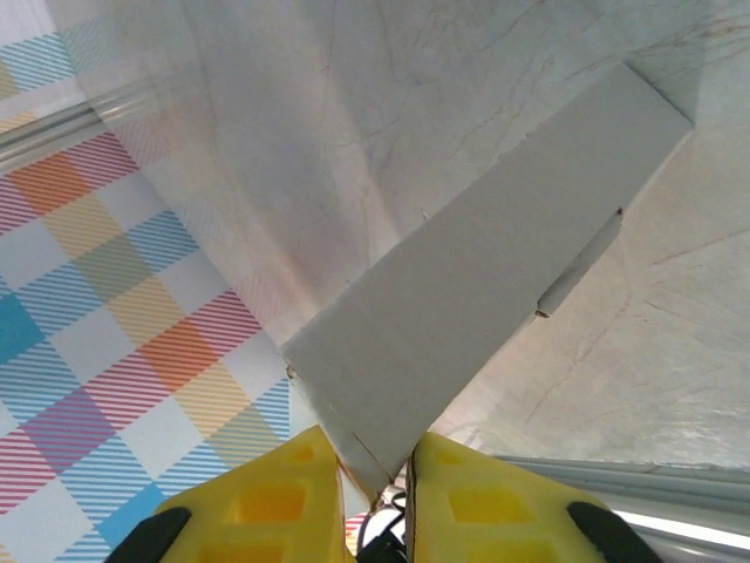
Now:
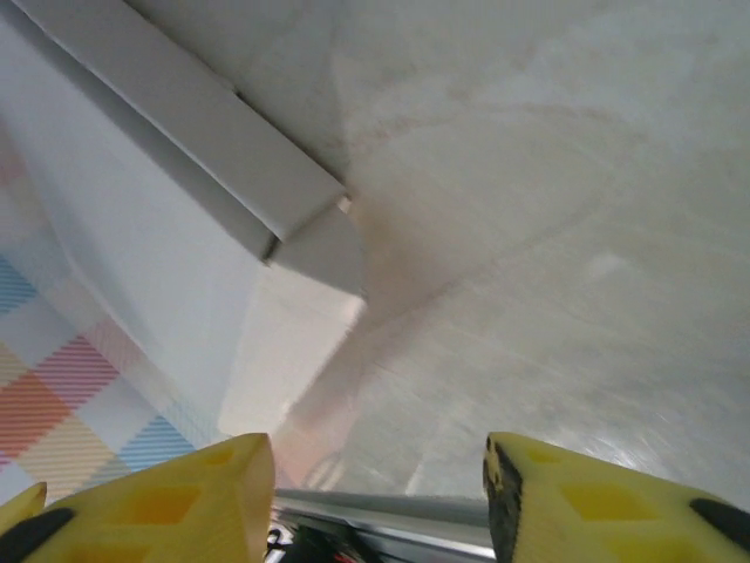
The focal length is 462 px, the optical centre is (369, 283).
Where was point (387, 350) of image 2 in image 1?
[677, 285]
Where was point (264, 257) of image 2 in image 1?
moved
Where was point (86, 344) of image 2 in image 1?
[232, 298]
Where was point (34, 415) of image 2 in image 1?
[188, 357]
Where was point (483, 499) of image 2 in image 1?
[746, 469]
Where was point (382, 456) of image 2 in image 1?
[600, 415]
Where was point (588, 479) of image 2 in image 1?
on the gripper
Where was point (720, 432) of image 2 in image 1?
out of view
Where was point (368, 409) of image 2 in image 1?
[607, 359]
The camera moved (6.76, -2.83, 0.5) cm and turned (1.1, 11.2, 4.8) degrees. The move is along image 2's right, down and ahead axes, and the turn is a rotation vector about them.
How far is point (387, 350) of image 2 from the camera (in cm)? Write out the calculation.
Same point in image 1: (677, 285)
Lens distortion: small
With the camera's turn undone = (677, 285) rotated by (-1.1, -11.2, -4.8) degrees = (560, 274)
Disparity in x = 560 − 387 = 173 px
Pixels from centre = 560 − 369 = 191 px
Depth = (focal length × move right − pixels from centre × move ahead) / disparity = (462 × 6.76 − 191 × 0.5) / 173 = (3123.12 − 95.5) / 173 = 3027.62 / 173 = 17.5 cm
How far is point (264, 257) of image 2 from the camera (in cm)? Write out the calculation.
Same point in image 1: it moved, so can't triangulate
Depth ≈ 11.7 cm
